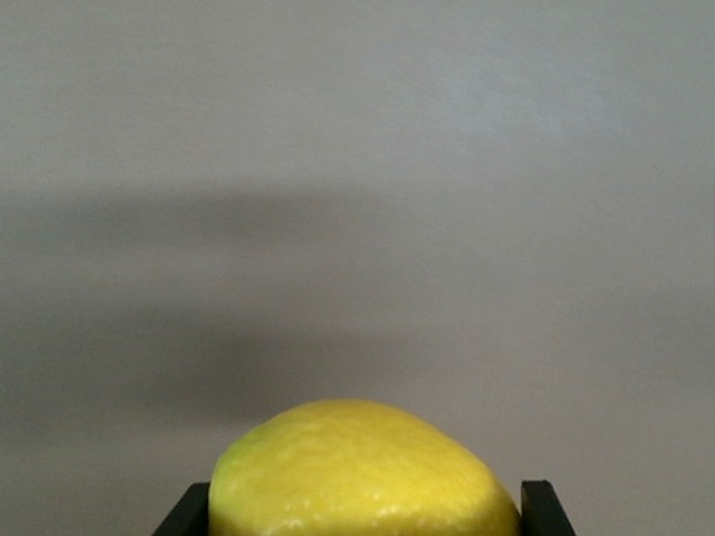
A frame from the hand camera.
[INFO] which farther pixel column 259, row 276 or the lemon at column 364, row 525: pixel column 259, row 276
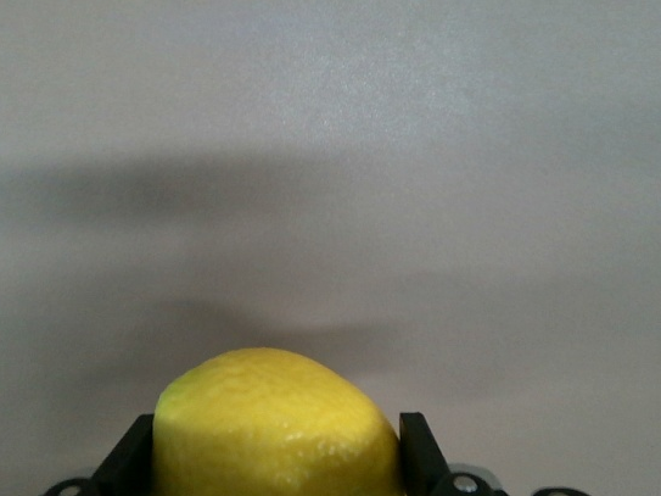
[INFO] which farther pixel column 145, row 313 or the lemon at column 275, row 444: pixel column 145, row 313
